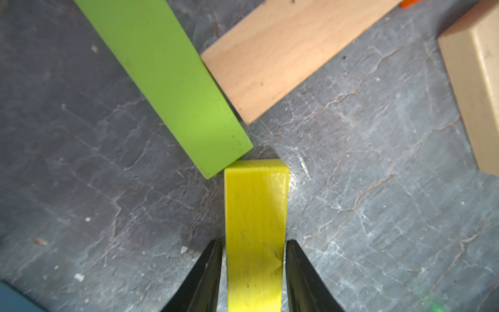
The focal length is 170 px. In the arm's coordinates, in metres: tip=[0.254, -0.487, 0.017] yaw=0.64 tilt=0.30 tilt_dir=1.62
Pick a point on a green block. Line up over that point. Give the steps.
Green block: at (172, 81)
Where the gripper would land: (251, 249)
Error right in the picture: about -0.031 m
Error up in the picture: about 0.079 m
Picture right, in the arm's axes = (cos(yaw), sin(yaw)) = (cos(0.64), sin(0.64)) = (0.802, 0.597)
Picture up, in the arm's axes = (-sin(yaw), cos(yaw)) = (-0.597, 0.802)
Move = error right * picture right + error up * picture up = -0.031 * (0.802, 0.597) + 0.079 * (-0.597, 0.802) = (-0.072, 0.045) m
Target = tip + move = (0.254, -0.487) + (-0.072, 0.045) = (0.182, -0.442) m
Length of the move = sqrt((-0.072)^2 + 0.045^2) = 0.085 m
Already lined up (within 0.02 m)? 0.085 >= 0.02, so no
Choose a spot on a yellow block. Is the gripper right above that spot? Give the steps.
Yellow block: at (255, 216)
Where the gripper would land: (251, 249)
Error right in the picture: about 0.001 m
Error up in the picture: about 0.026 m
Picture right, in the arm's axes = (cos(yaw), sin(yaw)) = (cos(0.64), sin(0.64)) = (0.802, 0.597)
Picture up, in the arm's axes = (-sin(yaw), cos(yaw)) = (-0.597, 0.802)
Move = error right * picture right + error up * picture up = 0.001 * (0.802, 0.597) + 0.026 * (-0.597, 0.802) = (-0.015, 0.021) m
Target = tip + move = (0.254, -0.487) + (-0.015, 0.021) = (0.239, -0.466) m
Length of the move = sqrt((-0.015)^2 + 0.021^2) = 0.026 m
Lined up (within 0.02 m)? 0.026 >= 0.02, so no
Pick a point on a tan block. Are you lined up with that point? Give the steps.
Tan block: at (269, 62)
Where the gripper would land: (251, 249)
Error right in the picture: about 0.006 m
Error up in the picture: about 0.087 m
Picture right, in the arm's axes = (cos(yaw), sin(yaw)) = (cos(0.64), sin(0.64)) = (0.802, 0.597)
Picture up, in the arm's axes = (-sin(yaw), cos(yaw)) = (-0.597, 0.802)
Move = error right * picture right + error up * picture up = 0.006 * (0.802, 0.597) + 0.087 * (-0.597, 0.802) = (-0.047, 0.073) m
Target = tip + move = (0.254, -0.487) + (-0.047, 0.073) = (0.207, -0.414) m
Length of the move = sqrt((-0.047)^2 + 0.073^2) = 0.087 m
Lined up (within 0.02 m)? 0.087 >= 0.02, so no
